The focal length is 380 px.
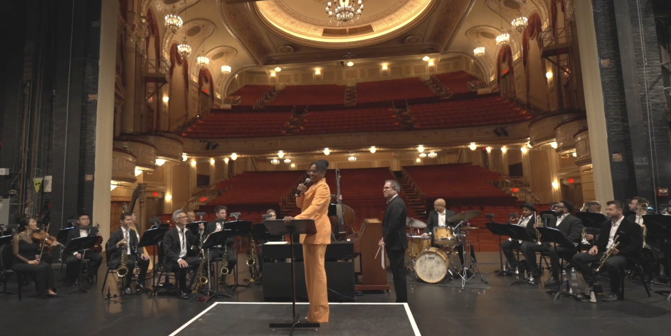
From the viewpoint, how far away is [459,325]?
384cm

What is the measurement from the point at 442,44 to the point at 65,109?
1952cm

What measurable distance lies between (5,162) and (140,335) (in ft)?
27.7

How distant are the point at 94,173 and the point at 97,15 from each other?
3800 mm

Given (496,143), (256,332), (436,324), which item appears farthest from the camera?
(496,143)

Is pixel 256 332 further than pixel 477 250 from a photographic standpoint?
No

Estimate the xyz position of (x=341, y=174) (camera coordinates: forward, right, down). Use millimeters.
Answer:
(17661, 280, 296)

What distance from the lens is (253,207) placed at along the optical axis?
1339 cm

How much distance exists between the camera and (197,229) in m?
5.85

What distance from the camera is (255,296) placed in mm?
5320

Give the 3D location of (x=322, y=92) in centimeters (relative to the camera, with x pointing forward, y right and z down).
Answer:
(2537, -86, -506)

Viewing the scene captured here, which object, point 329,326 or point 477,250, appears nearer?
point 329,326

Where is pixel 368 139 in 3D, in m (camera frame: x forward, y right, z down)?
(16.86, 1.45, -1.27)

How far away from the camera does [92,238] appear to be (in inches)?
216

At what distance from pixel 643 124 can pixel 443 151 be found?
15.6 meters

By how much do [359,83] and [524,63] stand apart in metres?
10.7

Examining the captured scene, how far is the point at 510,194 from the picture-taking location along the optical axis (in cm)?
1349

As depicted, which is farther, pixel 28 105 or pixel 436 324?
pixel 28 105

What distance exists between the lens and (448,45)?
22.4 metres

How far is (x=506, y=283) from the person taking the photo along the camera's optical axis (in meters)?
5.81

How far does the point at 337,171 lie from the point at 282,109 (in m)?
17.2

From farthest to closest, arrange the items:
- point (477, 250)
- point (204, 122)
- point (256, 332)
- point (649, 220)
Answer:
point (204, 122), point (477, 250), point (649, 220), point (256, 332)

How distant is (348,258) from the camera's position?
4.91 m
